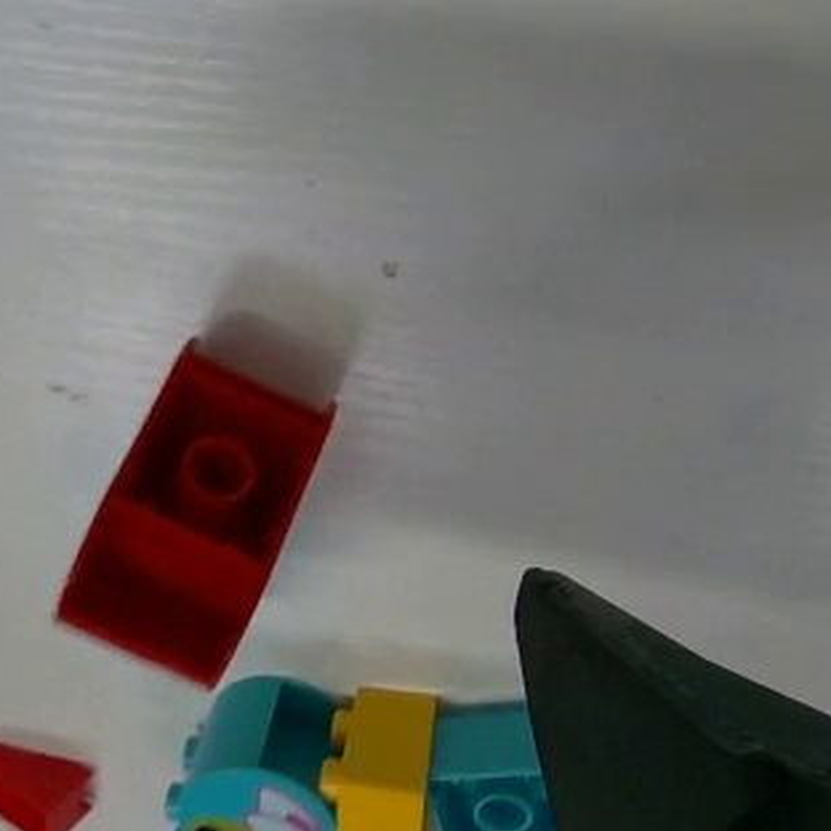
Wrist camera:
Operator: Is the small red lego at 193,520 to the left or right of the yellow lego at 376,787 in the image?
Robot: left
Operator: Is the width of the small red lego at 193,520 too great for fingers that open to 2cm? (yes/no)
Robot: Yes.
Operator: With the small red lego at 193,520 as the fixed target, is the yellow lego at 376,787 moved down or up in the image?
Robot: up
